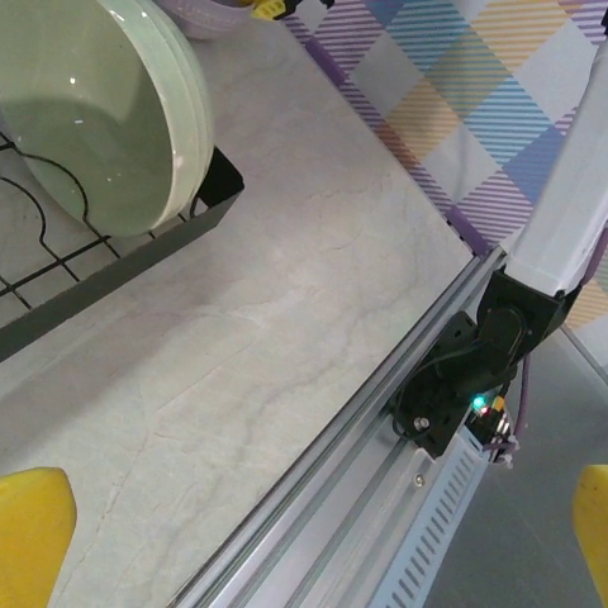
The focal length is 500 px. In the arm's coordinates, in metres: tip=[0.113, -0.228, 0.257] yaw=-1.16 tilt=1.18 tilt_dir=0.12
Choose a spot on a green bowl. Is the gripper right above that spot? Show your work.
Green bowl: at (98, 107)
Going straight down, the gripper lands: below the image
Gap right in the image ≈ -0.071 m
Gap up in the image ≈ 0.307 m
Image right, in the arm's axes = (cos(yaw), sin(yaw)) = (cos(-1.16), sin(-1.16)) = (0.399, -0.917)
Image up, in the arm's axes = (-sin(yaw), cos(yaw)) = (0.917, 0.399)
Move = gap right × image right + gap up × image up = -0.071 × (0.399, -0.917) + 0.307 × (0.917, 0.399) = (0.253, 0.188) m
Target = tip + move = (0.113, -0.228) + (0.253, 0.188) = (0.366, -0.040) m
Length of the move = √(0.253² + 0.188²) = 0.315 m
Lined up (within 0.02 m)? 0.315 ≥ 0.02, so no
